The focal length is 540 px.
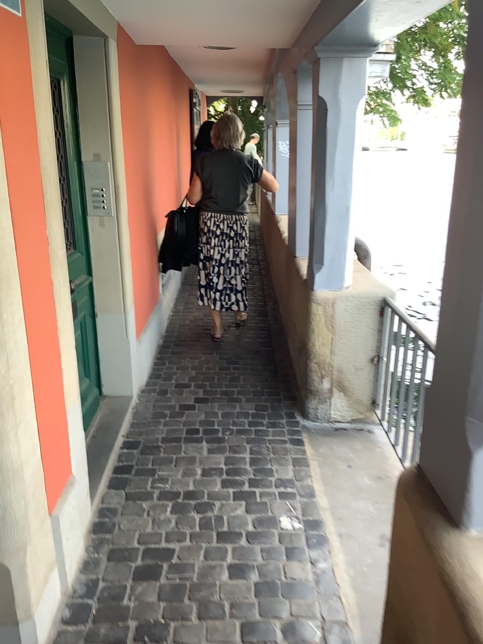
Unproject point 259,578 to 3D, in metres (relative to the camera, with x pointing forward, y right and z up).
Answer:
(1.90, 0.07, -0.94)

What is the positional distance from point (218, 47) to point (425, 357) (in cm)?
234

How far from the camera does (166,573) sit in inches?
75.3

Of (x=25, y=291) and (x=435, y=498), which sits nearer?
(x=435, y=498)

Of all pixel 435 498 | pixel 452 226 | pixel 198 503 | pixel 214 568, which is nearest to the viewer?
pixel 452 226

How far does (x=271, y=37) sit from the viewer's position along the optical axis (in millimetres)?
3031

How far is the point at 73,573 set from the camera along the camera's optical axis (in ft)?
6.22

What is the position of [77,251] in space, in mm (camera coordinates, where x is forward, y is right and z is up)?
(2826, -858, 334)

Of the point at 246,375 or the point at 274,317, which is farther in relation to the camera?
the point at 274,317

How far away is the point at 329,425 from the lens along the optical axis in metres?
2.95

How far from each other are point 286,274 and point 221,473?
198 centimetres

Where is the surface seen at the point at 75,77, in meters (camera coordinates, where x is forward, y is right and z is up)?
(2.52, -0.78, 1.12)

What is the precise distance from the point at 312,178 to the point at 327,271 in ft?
1.55

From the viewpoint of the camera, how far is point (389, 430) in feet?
8.57

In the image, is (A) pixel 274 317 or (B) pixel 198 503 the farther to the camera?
(A) pixel 274 317

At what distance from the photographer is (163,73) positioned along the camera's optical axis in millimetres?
3748

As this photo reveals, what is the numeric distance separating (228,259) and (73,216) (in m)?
1.56

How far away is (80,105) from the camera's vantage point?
2613mm

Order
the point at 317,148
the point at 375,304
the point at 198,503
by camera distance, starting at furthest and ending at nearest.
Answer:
the point at 375,304, the point at 317,148, the point at 198,503

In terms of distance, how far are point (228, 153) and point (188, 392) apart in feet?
5.63

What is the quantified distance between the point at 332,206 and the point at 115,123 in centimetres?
122

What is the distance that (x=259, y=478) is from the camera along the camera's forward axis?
98.0 inches

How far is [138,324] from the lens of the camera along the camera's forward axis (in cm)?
337
